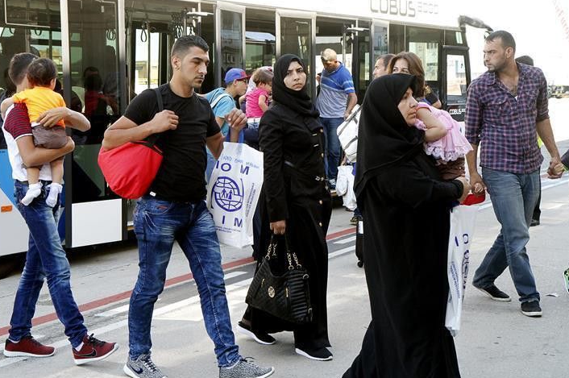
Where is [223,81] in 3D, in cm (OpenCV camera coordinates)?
(-68, -121, 991)

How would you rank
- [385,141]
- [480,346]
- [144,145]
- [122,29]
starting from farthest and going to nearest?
[122,29] > [480,346] > [144,145] > [385,141]

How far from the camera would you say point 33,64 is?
18.0 ft

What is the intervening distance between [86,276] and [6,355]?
2560mm

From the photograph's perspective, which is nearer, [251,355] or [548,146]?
[251,355]

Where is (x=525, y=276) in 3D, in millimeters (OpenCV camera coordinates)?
(1708, 622, 6242)

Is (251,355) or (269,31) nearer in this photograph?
(251,355)

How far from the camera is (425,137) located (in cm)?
419

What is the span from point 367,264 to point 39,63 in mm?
2587

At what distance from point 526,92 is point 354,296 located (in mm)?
2082

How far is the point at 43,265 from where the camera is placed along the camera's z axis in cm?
532

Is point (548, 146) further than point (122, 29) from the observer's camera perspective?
No

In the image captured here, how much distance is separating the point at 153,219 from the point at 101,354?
1036 millimetres

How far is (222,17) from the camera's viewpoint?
32.2 feet

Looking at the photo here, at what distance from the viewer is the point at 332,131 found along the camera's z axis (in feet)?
38.2

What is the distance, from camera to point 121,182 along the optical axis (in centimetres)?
474

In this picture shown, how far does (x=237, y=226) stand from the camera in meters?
5.16

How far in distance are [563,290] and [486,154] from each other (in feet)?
5.10

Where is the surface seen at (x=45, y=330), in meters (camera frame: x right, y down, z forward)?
(-1.69, 1.00, 6.22)

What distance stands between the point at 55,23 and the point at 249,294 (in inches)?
152

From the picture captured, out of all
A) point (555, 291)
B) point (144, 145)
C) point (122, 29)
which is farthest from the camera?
point (122, 29)

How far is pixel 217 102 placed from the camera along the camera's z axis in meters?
7.82

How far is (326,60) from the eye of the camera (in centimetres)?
1139
